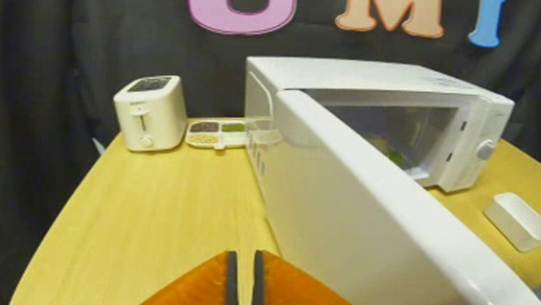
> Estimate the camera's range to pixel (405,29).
74.4 cm.
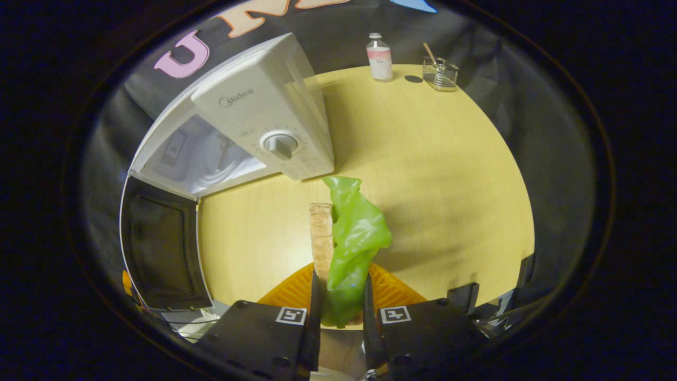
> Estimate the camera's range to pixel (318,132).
21.0 cm.
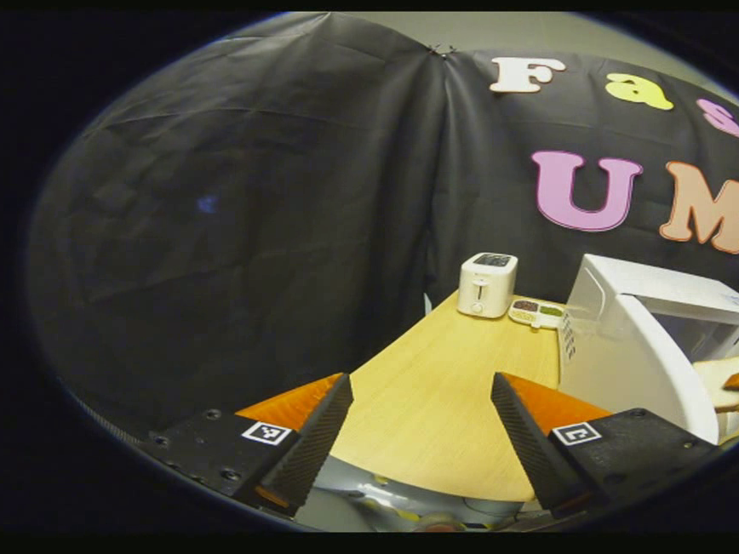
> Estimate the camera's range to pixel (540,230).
66.5 cm.
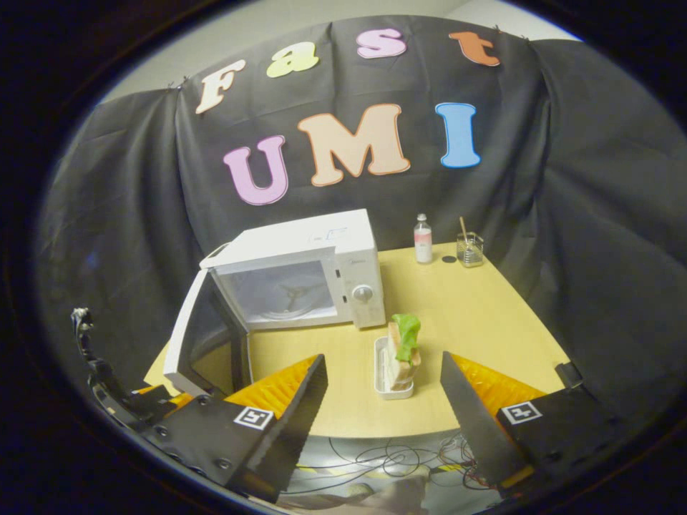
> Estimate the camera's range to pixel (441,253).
81.5 cm.
